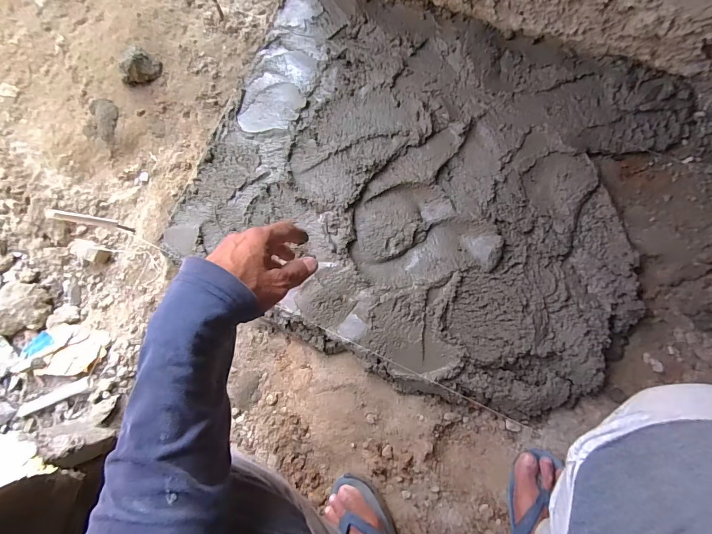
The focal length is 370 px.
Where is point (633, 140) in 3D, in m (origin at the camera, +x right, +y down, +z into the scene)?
(0.467, -0.212, 0.627)

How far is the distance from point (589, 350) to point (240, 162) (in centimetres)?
68.7

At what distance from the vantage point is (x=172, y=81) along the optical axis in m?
0.83

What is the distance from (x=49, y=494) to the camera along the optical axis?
0.55 metres

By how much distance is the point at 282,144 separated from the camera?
0.71 m

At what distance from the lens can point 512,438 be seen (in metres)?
0.63

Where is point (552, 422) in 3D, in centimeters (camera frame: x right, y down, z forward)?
(32.4, 25.7, 61.6)

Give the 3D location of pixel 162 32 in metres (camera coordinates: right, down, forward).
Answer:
(-0.445, -0.539, 0.860)

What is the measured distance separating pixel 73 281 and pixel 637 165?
1122 mm

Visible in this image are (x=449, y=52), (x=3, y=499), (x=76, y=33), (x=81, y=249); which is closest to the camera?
(x=3, y=499)

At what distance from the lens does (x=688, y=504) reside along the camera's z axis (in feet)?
0.76

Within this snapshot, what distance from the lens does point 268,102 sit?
2.382 feet

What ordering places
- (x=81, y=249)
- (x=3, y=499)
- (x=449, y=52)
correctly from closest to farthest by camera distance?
1. (x=3, y=499)
2. (x=449, y=52)
3. (x=81, y=249)

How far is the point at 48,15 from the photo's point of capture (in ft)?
3.18

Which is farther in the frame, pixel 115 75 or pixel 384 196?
pixel 115 75

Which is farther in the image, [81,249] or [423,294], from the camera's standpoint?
[81,249]

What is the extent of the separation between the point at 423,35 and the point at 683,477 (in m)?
0.73

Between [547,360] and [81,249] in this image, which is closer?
[547,360]

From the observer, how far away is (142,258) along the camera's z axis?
2.542 ft

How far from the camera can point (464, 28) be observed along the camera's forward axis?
2.237 ft

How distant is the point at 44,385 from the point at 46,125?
571 millimetres

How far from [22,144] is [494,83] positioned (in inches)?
39.89

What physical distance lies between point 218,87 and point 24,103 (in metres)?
0.50
